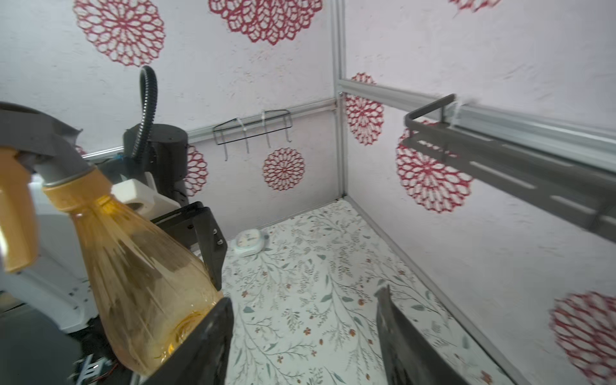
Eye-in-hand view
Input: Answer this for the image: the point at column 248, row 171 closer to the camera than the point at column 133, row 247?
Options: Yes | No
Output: No
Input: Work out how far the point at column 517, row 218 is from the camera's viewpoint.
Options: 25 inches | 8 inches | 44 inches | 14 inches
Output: 14 inches
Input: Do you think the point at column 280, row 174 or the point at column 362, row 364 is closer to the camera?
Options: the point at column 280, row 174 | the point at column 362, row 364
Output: the point at column 362, row 364
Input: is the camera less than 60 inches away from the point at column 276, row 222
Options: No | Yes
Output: Yes
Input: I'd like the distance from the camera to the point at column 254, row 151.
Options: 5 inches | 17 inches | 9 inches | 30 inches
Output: 30 inches
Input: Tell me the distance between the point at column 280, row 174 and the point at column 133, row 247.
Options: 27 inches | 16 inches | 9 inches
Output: 27 inches
